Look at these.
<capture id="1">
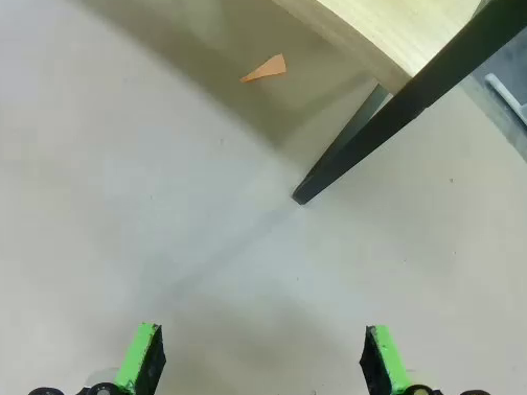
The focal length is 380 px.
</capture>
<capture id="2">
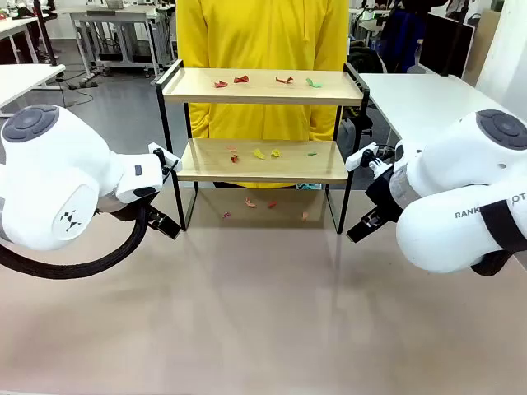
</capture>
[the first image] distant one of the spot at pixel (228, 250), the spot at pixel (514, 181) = the spot at pixel (514, 181)
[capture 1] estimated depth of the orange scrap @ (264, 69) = 0.292 m
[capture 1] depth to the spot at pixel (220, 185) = 0.266 m
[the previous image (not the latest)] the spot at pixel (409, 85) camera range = 0.118 m
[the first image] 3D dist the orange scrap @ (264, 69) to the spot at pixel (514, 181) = 0.265 m
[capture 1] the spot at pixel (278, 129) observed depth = 0.283 m
